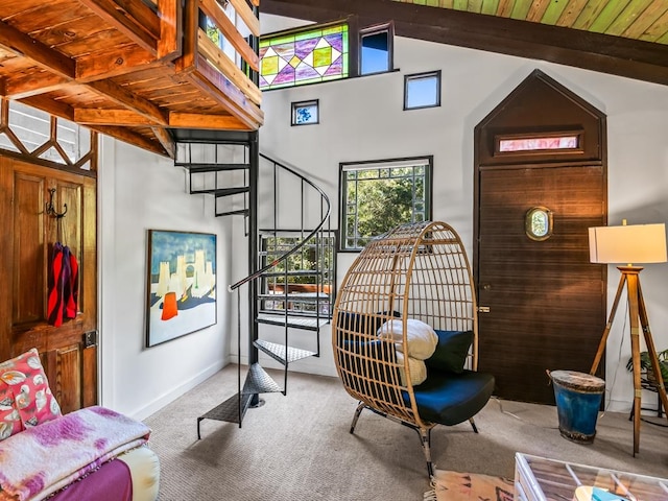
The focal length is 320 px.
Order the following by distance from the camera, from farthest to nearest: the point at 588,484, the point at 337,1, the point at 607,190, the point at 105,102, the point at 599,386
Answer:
the point at 337,1 → the point at 607,190 → the point at 599,386 → the point at 105,102 → the point at 588,484

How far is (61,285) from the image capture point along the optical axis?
214 centimetres

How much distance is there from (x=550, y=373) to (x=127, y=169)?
4004mm

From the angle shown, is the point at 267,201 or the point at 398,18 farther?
the point at 267,201

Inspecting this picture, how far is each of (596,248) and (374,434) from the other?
7.77 ft

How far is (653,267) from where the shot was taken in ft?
9.76

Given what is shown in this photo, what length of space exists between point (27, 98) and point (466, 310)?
148 inches

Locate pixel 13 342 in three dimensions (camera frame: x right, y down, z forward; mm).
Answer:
(-1969, 567, 1975)

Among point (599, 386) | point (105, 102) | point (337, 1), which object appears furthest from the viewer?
point (337, 1)

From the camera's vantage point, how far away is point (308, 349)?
12.9 feet

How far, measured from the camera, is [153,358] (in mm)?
2971

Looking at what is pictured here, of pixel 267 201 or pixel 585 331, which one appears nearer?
pixel 585 331

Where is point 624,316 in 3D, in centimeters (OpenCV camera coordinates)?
(275, 63, 304)

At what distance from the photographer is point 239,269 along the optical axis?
4.14 metres

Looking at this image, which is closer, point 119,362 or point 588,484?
point 588,484

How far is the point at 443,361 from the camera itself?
8.63 feet

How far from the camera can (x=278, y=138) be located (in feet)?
13.3

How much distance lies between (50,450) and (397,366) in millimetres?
1868

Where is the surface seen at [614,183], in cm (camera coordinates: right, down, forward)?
(266, -64, 306)

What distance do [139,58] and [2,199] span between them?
4.16 ft

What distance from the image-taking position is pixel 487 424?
2.78 m

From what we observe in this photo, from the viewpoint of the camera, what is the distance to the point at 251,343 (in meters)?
3.14

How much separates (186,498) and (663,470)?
312 centimetres
